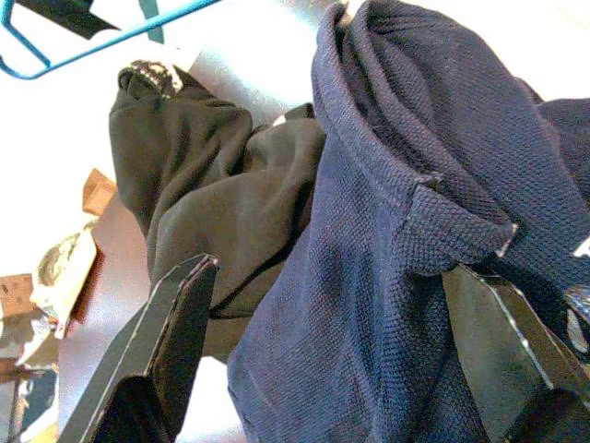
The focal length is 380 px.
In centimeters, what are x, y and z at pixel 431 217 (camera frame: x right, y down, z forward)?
(3.1, -0.1, 8.6)

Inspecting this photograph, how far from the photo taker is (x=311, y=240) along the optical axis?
0.488ft

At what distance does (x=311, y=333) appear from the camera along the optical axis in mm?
144

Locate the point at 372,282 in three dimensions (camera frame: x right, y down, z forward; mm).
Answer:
(24, 20, 121)

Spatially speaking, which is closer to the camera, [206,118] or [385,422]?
[385,422]

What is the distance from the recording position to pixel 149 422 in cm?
7.1

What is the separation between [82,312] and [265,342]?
478 mm

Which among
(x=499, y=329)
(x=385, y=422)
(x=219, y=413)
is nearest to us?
(x=499, y=329)

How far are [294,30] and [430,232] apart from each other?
275mm

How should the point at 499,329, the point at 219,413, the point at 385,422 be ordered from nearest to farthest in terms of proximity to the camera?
1. the point at 499,329
2. the point at 385,422
3. the point at 219,413

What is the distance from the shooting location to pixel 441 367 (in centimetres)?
10.1

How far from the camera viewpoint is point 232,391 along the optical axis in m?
0.185

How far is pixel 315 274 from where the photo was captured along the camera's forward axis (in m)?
0.144

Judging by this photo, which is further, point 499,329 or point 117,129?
point 117,129

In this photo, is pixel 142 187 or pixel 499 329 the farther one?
pixel 142 187

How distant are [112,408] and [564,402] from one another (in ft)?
0.247

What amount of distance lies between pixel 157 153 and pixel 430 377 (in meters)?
0.306

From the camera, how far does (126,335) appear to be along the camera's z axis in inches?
2.85

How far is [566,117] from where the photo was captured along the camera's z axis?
0.435 ft

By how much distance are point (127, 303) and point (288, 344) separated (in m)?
0.343

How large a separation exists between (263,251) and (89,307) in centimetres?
43.2

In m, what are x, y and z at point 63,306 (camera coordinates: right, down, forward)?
(-0.364, 0.132, 0.573)

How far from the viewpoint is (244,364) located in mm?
177
